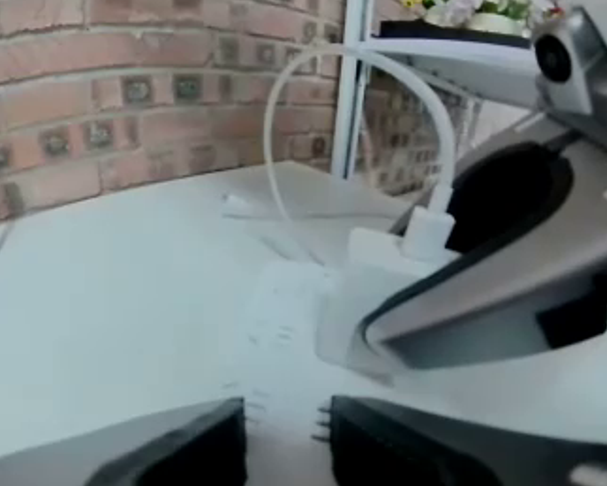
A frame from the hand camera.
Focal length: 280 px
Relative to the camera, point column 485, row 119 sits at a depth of 45.3 in.
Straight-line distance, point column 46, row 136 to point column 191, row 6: 11.1 in.
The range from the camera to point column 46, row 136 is 10.9 in.
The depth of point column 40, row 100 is 10.0 in.
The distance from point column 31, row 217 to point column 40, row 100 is 6.3 in.
